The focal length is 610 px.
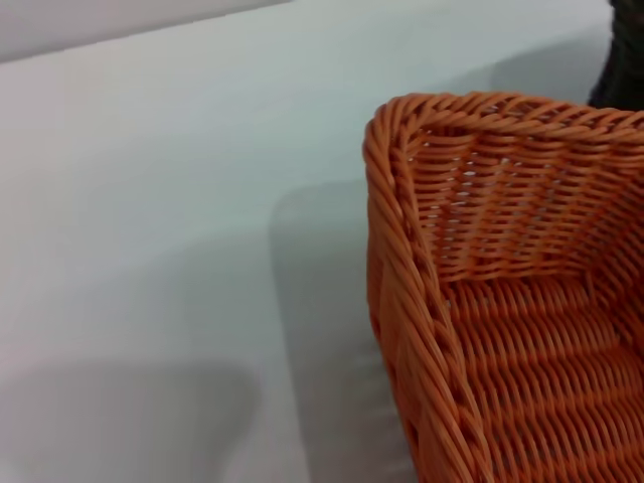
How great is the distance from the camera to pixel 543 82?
47.6cm

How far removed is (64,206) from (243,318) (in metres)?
0.123

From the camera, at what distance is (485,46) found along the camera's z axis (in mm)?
488

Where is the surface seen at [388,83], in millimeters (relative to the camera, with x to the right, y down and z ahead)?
(53, -116, 443)

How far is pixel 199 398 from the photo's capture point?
0.308 meters

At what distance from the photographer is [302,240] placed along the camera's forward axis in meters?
0.364

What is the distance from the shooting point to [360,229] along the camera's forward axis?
0.374 m

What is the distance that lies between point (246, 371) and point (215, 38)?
251 mm

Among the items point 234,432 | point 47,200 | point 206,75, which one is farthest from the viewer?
point 206,75

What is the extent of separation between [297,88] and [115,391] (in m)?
0.236

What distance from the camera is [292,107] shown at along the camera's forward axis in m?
0.418

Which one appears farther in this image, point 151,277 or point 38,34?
point 38,34

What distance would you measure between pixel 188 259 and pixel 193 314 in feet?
0.113

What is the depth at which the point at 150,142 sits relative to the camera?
385 mm

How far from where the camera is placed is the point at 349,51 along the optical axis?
455 mm

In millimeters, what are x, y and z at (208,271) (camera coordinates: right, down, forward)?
(-60, 15, 345)

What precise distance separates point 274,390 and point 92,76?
24.3cm

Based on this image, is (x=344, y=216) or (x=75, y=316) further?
(x=344, y=216)

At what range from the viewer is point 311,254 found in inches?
14.18

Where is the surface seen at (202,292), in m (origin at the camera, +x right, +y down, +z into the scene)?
(-0.062, 0.027, 0.338)

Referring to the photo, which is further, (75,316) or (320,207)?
(320,207)

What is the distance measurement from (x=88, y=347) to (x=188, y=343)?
0.050 m

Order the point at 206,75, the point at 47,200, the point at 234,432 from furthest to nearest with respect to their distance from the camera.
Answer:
the point at 206,75 → the point at 47,200 → the point at 234,432
